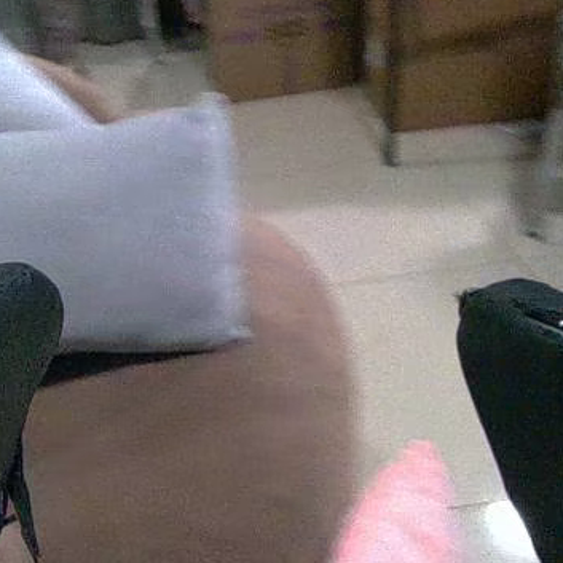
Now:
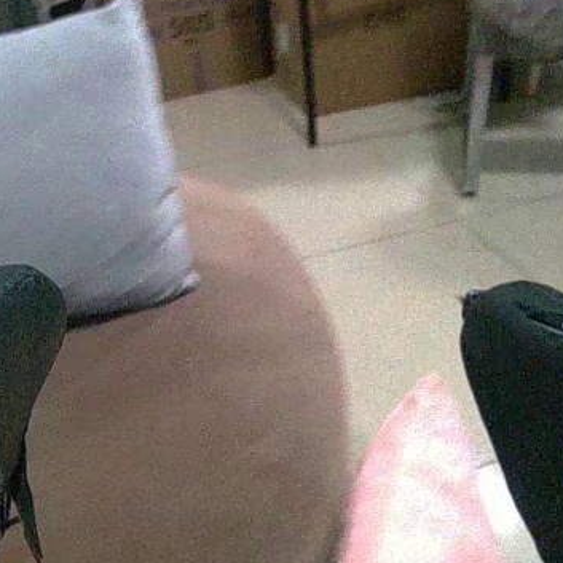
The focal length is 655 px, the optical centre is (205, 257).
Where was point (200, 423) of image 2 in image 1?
[231, 458]
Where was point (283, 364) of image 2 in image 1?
[304, 416]
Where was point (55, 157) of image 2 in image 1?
[142, 234]
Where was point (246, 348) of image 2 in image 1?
[277, 399]
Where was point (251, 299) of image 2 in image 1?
[288, 353]
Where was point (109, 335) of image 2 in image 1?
[170, 373]
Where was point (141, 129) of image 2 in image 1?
[212, 212]
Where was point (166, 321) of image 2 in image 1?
[217, 367]
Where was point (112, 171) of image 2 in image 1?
[185, 247]
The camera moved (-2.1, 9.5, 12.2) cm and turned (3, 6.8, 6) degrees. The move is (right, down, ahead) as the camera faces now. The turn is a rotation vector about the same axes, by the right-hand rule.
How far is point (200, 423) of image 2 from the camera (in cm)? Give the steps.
Match in image 1: (231, 458)
Lens distortion: small
Without the rotation = (231, 458) rotated by (-3, -6.8, -6) degrees = (176, 496)
Parallax in y = 496 − 423 = 73 px
Pixels from centre = 496 − 257 = 239 px
Depth = (focal length × move down − pixels from centre × move ahead) ÷ parallax = (655 × 9.5 − 239 × 12.2) ÷ 73 = (6222.5 − 2915.8) ÷ 73 = 3306.7 ÷ 73 = 45.3 cm
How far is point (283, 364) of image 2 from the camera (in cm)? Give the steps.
Match in image 1: (304, 416)
Lens distortion: small
Without the rotation = (304, 416) rotated by (-3, -6.8, -6) degrees = (244, 443)
Parallax in y = 443 − 364 = 79 px
Pixels from centre = 443 − 257 = 186 px
Depth = (focal length × move down − pixels from centre × move ahead) ÷ parallax = (655 × 9.5 − 186 × 12.2) ÷ 79 = (6222.5 − 2269.2) ÷ 79 = 3953.3 ÷ 79 = 50.0 cm
